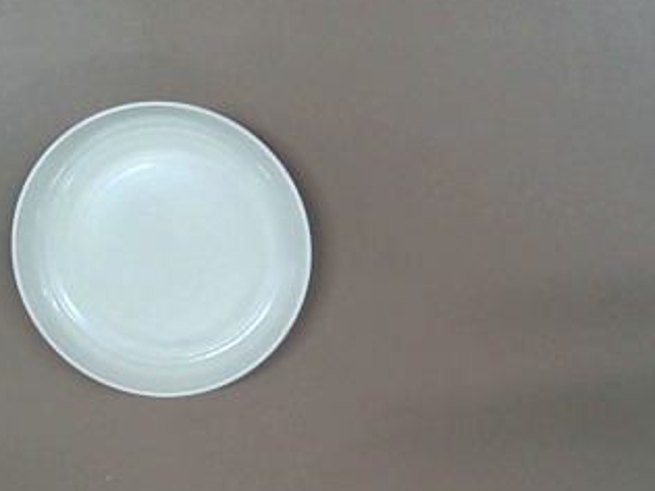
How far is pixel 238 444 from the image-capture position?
0.58m

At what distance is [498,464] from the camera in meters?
0.59

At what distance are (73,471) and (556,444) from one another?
0.36 meters

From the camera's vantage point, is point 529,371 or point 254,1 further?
point 529,371

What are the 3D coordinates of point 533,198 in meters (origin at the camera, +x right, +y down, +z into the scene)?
(0.140, -0.031, 0.561)

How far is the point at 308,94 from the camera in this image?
1.788ft

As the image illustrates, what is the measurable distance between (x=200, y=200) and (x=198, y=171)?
0.065 ft

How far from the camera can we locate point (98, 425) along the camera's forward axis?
57.4 centimetres

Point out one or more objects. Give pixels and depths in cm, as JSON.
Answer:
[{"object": "beige plate", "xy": [161, 250], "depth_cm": 55.1}]

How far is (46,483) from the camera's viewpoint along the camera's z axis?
0.58m

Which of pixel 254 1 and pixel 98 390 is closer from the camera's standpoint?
pixel 254 1

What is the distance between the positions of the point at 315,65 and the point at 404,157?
0.09 metres

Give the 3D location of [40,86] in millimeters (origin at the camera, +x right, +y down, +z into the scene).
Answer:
(-192, -106, 537)

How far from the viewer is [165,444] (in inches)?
22.74

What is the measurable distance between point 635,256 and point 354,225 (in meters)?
0.20

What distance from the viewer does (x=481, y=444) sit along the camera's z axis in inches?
23.07

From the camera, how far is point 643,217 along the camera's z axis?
566 millimetres
